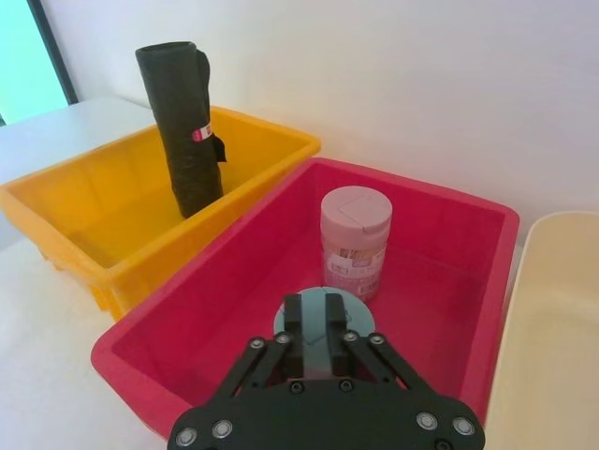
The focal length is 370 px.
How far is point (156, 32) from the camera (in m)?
0.518
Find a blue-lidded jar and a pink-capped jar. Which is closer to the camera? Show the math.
Blue-lidded jar: pixel (360, 312), depth ≈ 18.2 cm
Pink-capped jar: pixel (353, 239), depth ≈ 24.3 cm
Compare the depths: 18.2 < 24.3
Answer: blue-lidded jar
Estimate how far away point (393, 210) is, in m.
0.312
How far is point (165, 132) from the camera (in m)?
0.316
